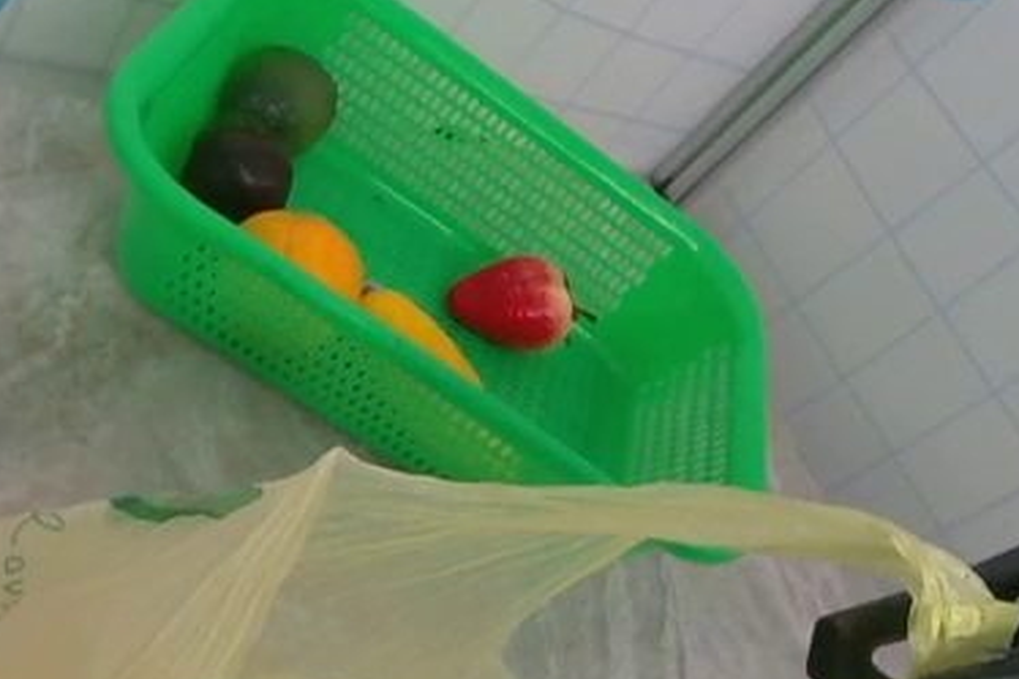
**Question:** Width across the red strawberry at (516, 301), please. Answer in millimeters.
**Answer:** My estimate is 64mm.

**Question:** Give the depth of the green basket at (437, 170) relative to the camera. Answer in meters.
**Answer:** I'd estimate 0.668m.

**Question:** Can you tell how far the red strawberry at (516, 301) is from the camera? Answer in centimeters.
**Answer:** The camera is 62.1cm from the red strawberry at (516, 301).

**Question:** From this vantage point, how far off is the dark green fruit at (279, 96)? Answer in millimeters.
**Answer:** Depth: 587mm.

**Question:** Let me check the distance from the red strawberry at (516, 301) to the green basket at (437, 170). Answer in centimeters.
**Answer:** I'd say 10.8cm.

